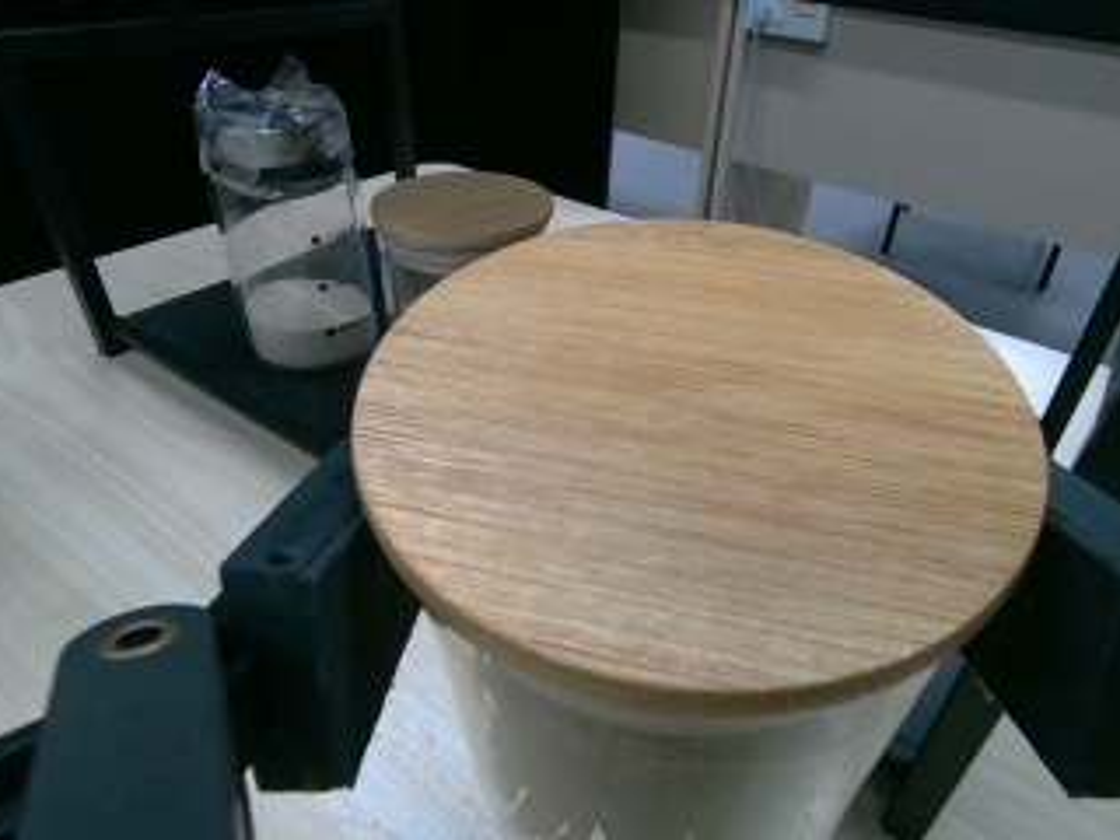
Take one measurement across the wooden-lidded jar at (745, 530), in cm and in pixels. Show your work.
True size ≈ 5.0 cm
Edge pixels: (372, 530), (1037, 530)
Size in pixels = 1037 − 372 = 665 px
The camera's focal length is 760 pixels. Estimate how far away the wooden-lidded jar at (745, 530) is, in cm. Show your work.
Distance from the camera = focal length × true size ÷ size in pixels = 760 × 5.0 ÷ 665 = 5.7 cm
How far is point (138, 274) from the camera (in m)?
0.434
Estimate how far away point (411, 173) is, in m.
0.479
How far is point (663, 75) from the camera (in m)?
1.712
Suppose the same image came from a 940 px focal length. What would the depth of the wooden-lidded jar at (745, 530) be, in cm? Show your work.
Distance from the camera = focal length × true size ÷ size in pixels = 940 × 5.0 ÷ 665 = 7.1 cm
